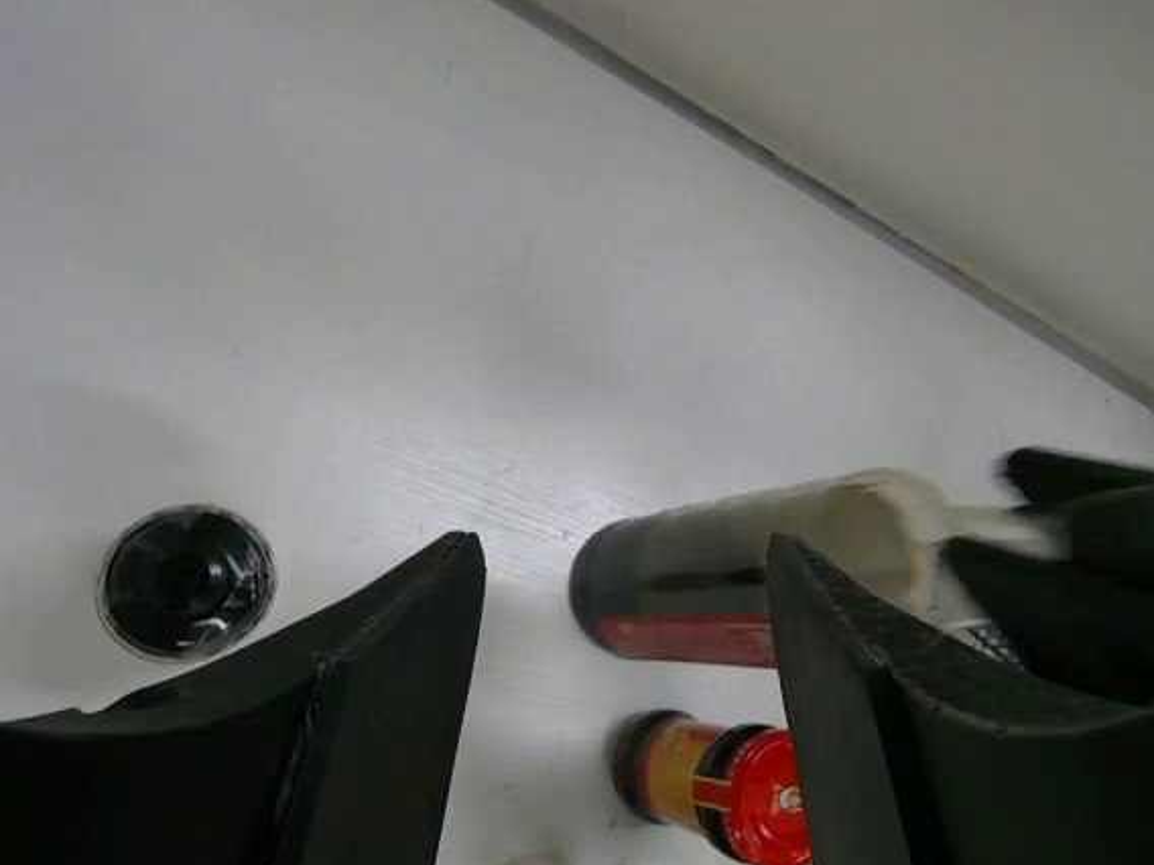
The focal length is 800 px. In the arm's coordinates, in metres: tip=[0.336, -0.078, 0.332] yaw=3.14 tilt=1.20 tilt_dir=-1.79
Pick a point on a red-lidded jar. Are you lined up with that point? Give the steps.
Red-lidded jar: pixel (724, 784)
Going straight down, the gripper lands at: (351, 627)
Offset right in the image ≈ 0.152 m
Offset up in the image ≈ -0.075 m
Image right, in the arm's axes = (cos(yaw), sin(yaw)) = (cos(3.14), sin(3.14)) = (-1.000, 0.002)
Image up, in the arm's axes = (-sin(yaw), cos(yaw)) = (-0.002, -1.000)
Move = offset right * image right + offset up * image up = 0.152 * (-1.000, 0.002) + (-0.075) * (-0.002, -1.000) = (-0.152, 0.075) m
Goal = tip + move = (0.336, -0.078) + (-0.152, 0.075) = (0.184, -0.003) m
Distance to move = sqrt((-0.152)^2 + 0.075^2) = 0.169 m
Lined up (within 0.02 m)? 0.169 >= 0.02, so no
